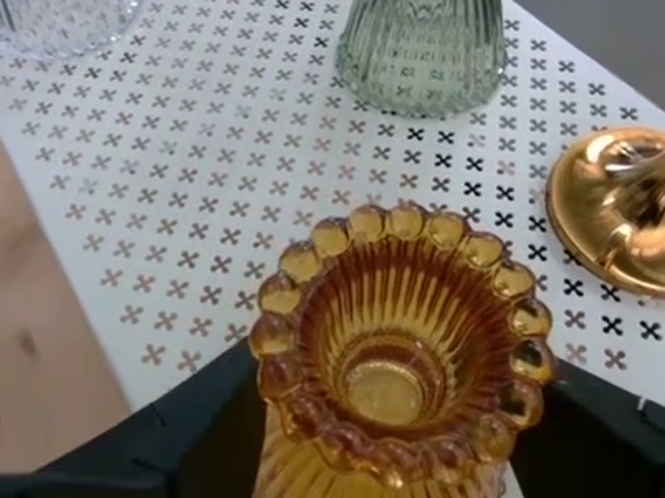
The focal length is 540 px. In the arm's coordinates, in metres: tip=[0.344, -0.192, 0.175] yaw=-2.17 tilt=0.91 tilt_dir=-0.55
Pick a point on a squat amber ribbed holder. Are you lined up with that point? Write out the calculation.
Squat amber ribbed holder: pixel (392, 374)
Going straight down, the gripper lands at: (391, 364)
Error right in the picture ≈ 0.000 m
Error up in the picture ≈ -0.004 m
Picture right, in the arm's axes = (cos(yaw), sin(yaw)) = (cos(-2.17), sin(-2.17)) = (-0.564, -0.826)
Picture up, in the arm's axes = (-sin(yaw), cos(yaw)) = (0.826, -0.564)
Move = error right * picture right + error up * picture up = 0.000 * (-0.564, -0.826) + (-0.004) * (0.826, -0.564) = (-0.003, 0.002) m
New position = tip + move = (0.344, -0.192) + (-0.003, 0.002) = (0.341, -0.190) m
Distance to move = sqrt((-0.003)^2 + 0.002^2) = 0.004 m
Lined up (within 0.02 m)? 0.004 < 0.02, so yes
